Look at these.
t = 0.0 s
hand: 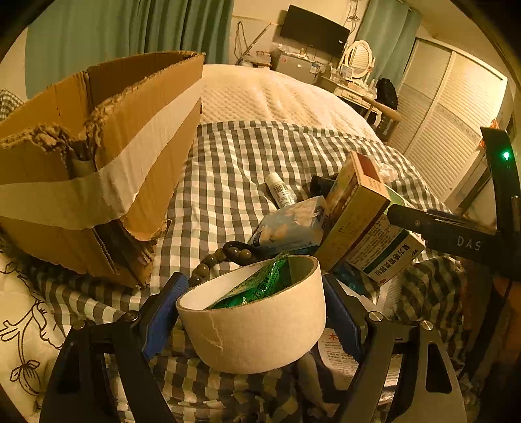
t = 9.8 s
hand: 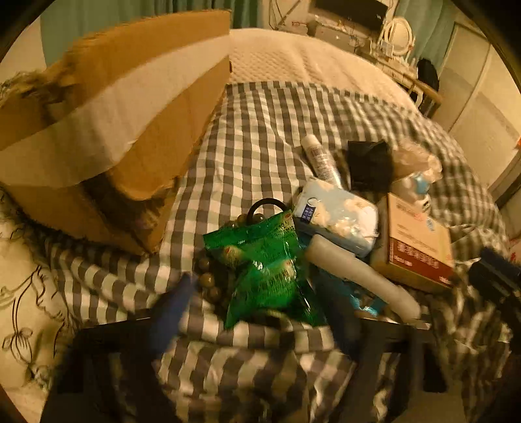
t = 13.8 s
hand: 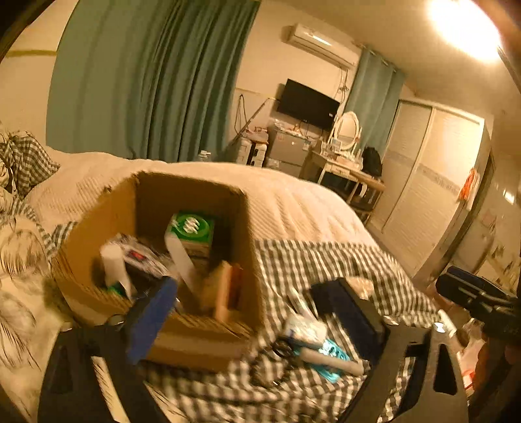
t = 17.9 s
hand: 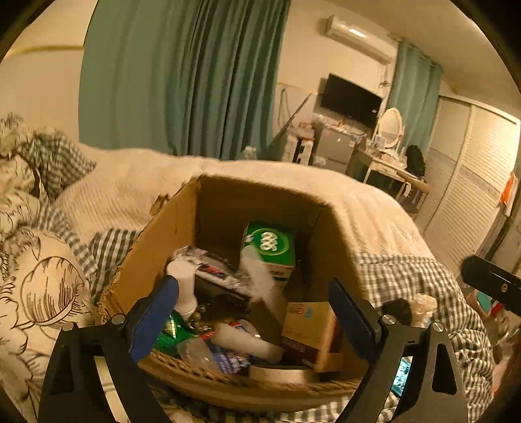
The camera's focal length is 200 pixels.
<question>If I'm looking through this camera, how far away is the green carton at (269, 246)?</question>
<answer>about 29.3 centimeters</answer>
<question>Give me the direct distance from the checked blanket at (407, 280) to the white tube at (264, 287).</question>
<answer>about 33.3 centimeters</answer>
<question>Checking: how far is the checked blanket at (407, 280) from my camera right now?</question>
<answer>about 32.8 centimeters</answer>
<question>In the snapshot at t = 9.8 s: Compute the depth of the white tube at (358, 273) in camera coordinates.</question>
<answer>about 13.3 centimeters</answer>
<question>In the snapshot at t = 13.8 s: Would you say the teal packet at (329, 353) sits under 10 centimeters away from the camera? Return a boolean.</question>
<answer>false</answer>
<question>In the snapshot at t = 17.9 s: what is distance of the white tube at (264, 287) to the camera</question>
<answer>about 25.3 centimeters</answer>
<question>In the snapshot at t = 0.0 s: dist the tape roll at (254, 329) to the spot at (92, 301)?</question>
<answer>about 13.8 centimeters</answer>
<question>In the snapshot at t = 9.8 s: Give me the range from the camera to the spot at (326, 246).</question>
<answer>about 14.0 centimeters</answer>
